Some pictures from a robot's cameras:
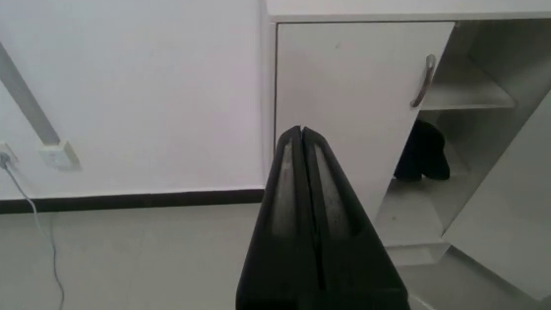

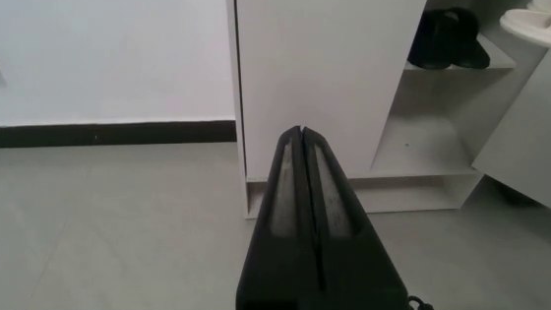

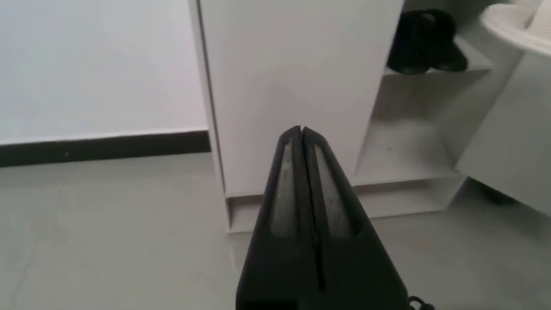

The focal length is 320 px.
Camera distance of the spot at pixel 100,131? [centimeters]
85.3 centimetres
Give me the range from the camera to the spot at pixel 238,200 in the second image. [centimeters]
84.3 centimetres
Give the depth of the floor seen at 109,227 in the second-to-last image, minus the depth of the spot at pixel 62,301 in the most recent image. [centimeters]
11.9 centimetres
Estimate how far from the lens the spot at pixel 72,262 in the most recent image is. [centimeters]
71.6 centimetres
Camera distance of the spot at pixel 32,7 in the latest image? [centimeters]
62.9 centimetres
